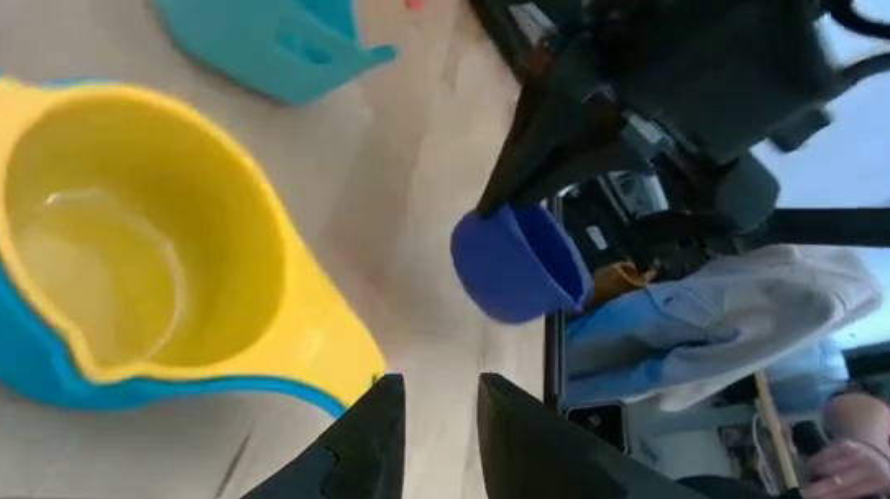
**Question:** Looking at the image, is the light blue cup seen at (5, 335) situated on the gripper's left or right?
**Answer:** left

